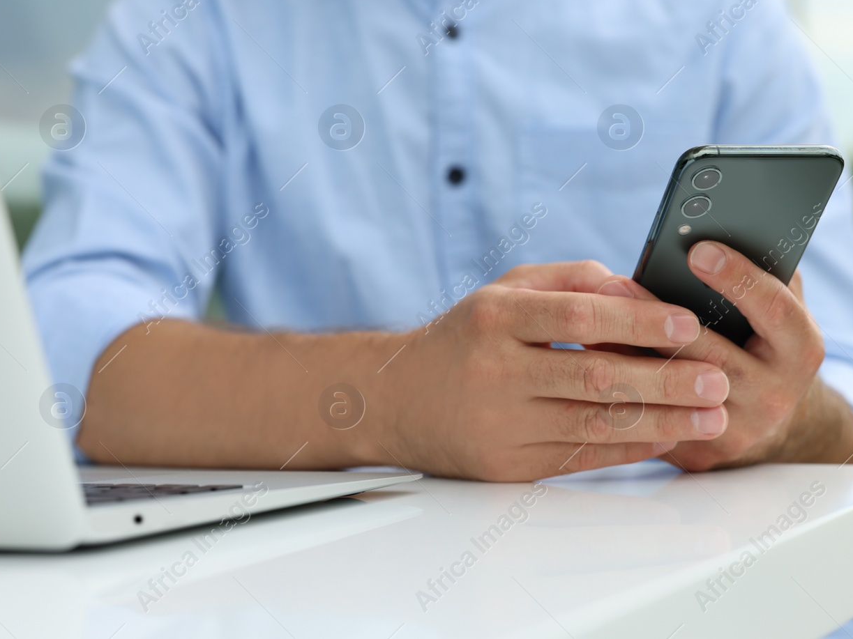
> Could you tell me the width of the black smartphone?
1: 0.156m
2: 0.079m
2: 0.079m
